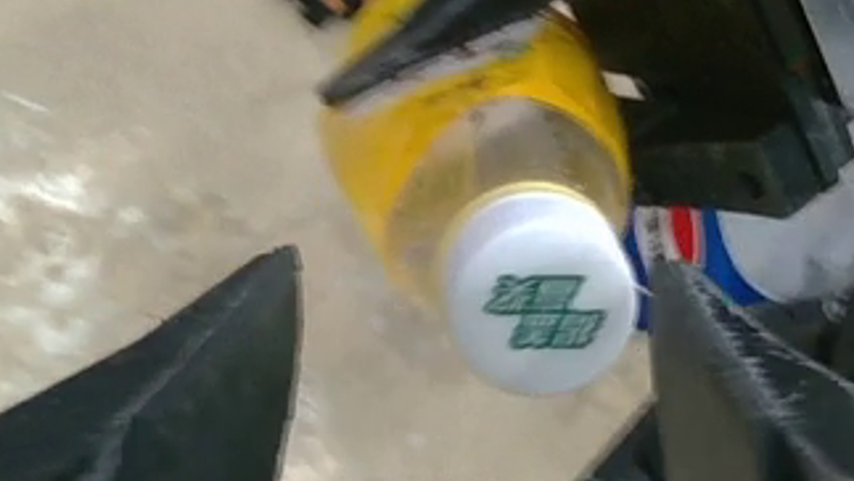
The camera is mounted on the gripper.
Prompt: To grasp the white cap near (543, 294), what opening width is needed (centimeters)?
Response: 2.9 cm.

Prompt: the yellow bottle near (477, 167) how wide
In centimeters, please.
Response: 5.1 cm.

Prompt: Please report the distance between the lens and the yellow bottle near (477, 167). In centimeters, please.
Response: 18.6 cm.

